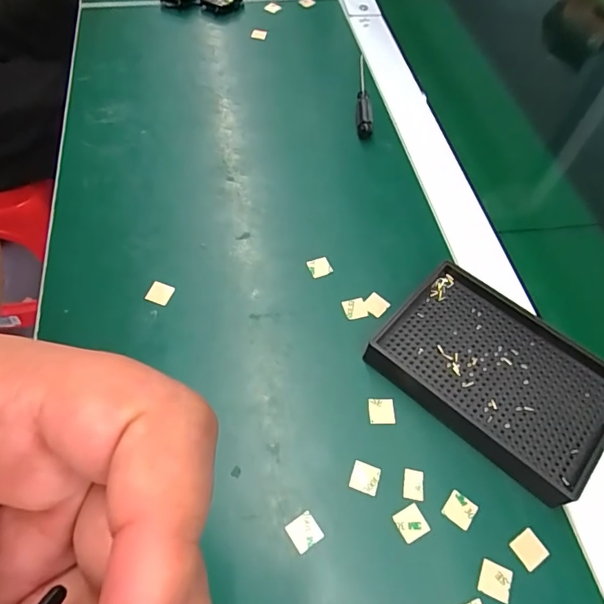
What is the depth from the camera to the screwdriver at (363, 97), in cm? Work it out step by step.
Edges: (362, 54), (362, 140)
Real size across the view ≈ 8.4 cm
Size in the image = 140 − 54 = 86 px
Focal length ≈ 460 px
Distance = focal length × real size ÷ size in the image = 460 × 8.4 ÷ 86 = 44.9 cm
